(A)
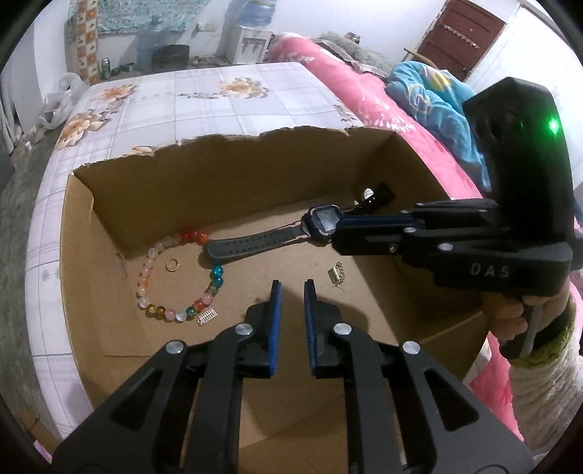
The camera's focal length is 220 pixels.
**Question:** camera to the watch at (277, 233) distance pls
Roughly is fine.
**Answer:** 23 cm

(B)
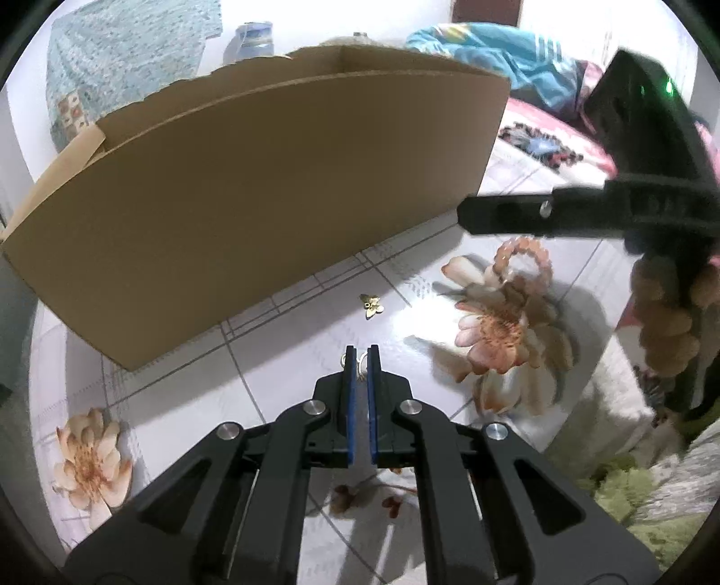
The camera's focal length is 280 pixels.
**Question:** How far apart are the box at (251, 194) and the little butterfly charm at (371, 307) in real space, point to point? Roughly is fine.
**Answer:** 9 cm

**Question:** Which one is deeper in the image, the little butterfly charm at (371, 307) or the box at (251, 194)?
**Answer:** the little butterfly charm

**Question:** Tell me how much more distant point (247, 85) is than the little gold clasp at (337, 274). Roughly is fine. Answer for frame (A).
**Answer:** 15 cm

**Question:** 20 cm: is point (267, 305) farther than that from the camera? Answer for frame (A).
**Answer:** no

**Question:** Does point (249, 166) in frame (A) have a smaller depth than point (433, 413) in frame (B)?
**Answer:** no

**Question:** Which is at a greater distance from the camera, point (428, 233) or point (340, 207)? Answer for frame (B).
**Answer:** point (428, 233)

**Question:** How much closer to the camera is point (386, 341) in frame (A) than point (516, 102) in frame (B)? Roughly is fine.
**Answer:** 22 cm

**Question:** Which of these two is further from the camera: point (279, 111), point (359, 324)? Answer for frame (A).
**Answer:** point (279, 111)

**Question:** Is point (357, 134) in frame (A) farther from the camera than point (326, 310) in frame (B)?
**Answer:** yes

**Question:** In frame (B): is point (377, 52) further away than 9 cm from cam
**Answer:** yes

